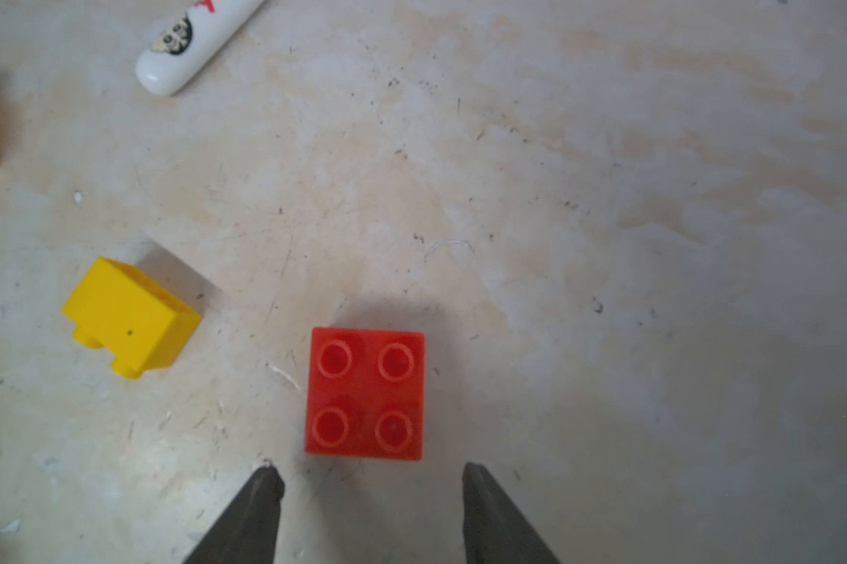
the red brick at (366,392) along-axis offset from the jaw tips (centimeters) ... 0.7
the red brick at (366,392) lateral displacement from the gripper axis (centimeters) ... left by 0.2
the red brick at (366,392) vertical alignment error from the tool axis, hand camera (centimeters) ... up by 2.1
